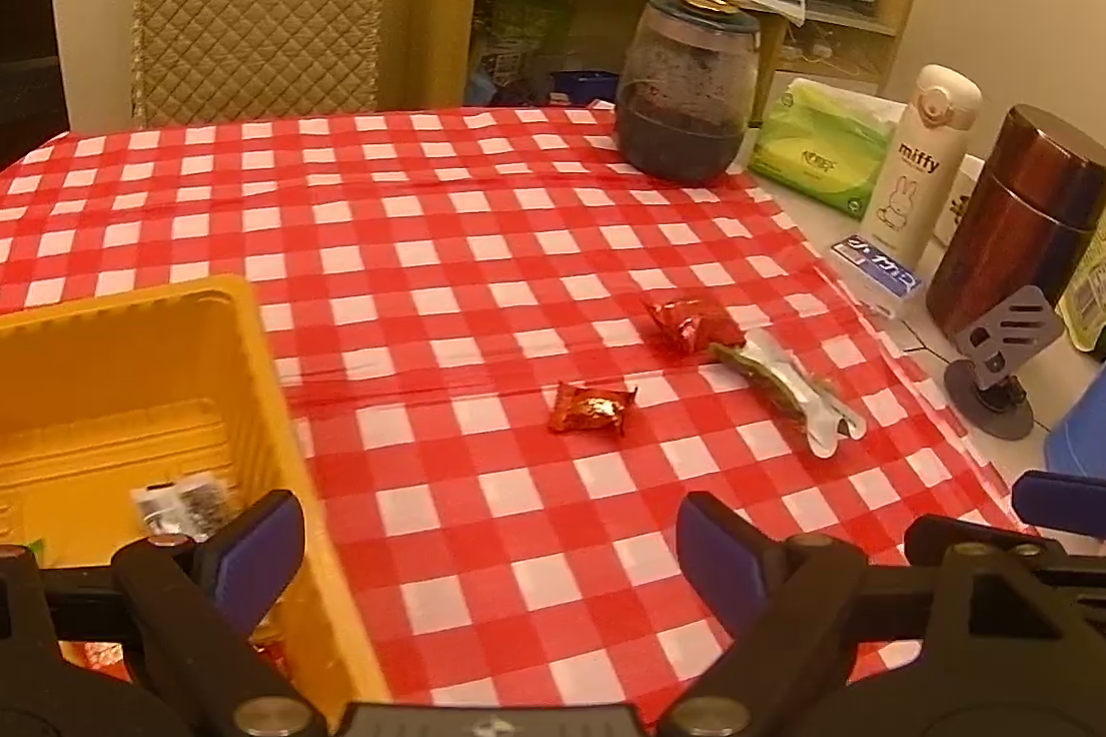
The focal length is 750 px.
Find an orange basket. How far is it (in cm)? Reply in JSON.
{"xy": [24, 427], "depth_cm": 35.9}
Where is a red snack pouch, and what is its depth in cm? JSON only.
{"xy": [581, 408], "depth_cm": 41.9}
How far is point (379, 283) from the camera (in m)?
0.507
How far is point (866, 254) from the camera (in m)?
0.567
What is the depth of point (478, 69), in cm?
122.6
